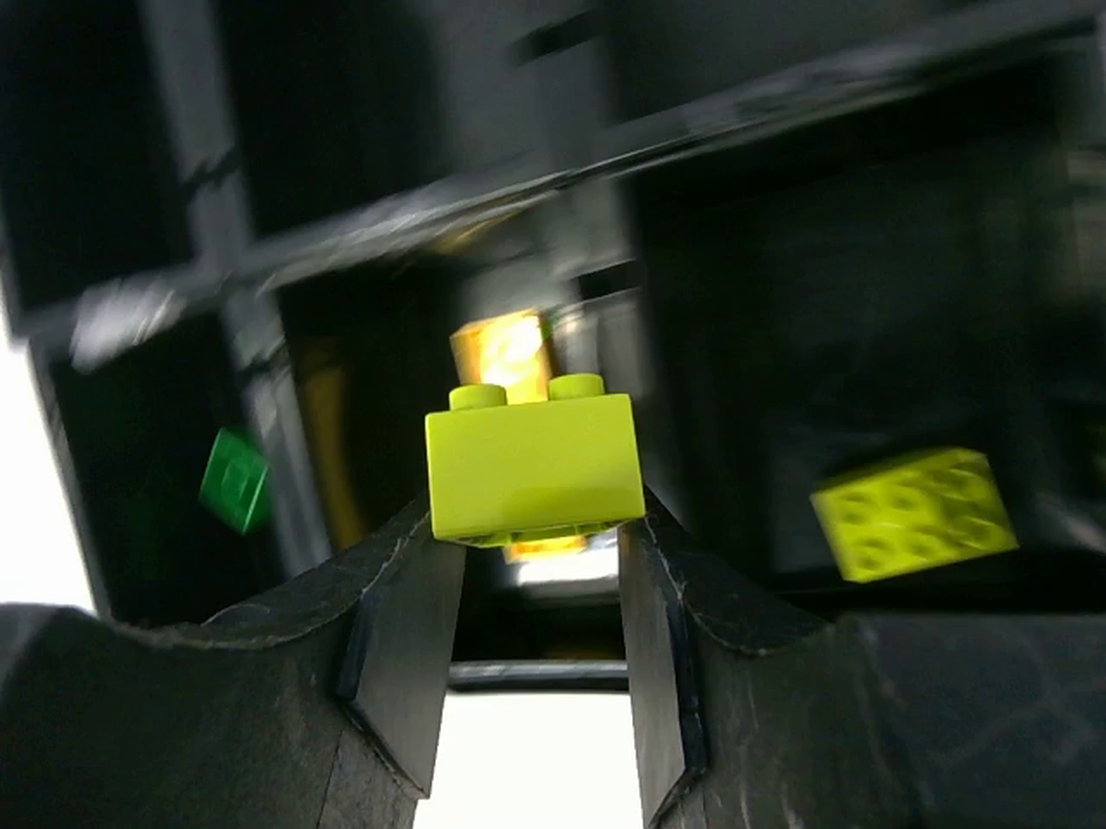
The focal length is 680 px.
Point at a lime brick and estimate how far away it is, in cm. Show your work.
Location: (533, 467)
Edge pixels: (430, 473), (637, 447)
Size in pixels = √((637 - 430)² + (473 - 447)²) = 209 px
Physical size ≈ 3.2 cm
Depth = focal length × physical size / size in pixels = 680 × 3.2 / 209 = 10.4 cm
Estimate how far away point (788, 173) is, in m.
0.216
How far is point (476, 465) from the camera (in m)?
0.103
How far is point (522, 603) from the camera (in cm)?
29.2
